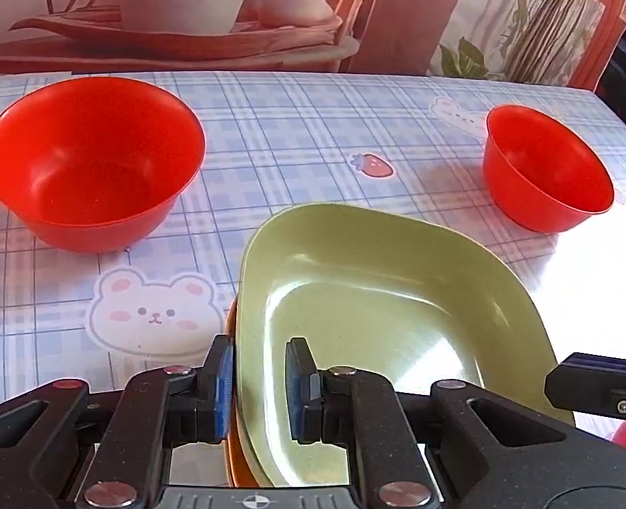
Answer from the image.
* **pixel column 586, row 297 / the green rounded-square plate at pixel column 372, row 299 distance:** 213 millimetres
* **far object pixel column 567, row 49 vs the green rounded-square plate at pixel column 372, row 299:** pixel column 567, row 49
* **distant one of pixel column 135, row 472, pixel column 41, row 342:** pixel column 41, row 342
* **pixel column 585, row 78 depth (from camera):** 724 millimetres
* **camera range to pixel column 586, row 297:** 332 millimetres
